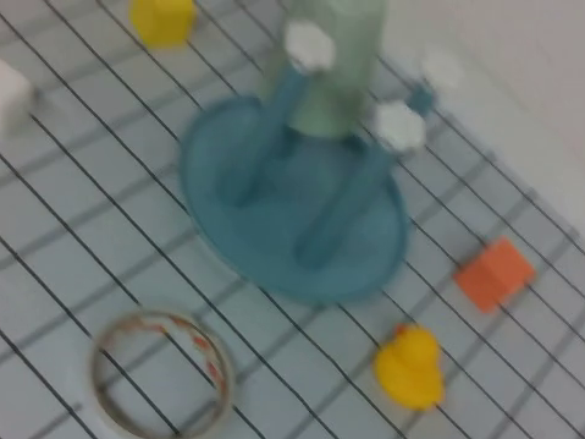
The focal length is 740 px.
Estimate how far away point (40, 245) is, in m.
0.467
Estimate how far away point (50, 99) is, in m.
0.525
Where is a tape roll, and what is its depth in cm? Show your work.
Location: (167, 323)
Edge pixels: (89, 381), (233, 381)
Size in pixels = 233 - 89 = 144 px
True size ≈ 8.5 cm
Depth = focal length * true size / size in pixels = 740 * 8.5 / 144 = 43.7 cm
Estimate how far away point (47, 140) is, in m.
0.508
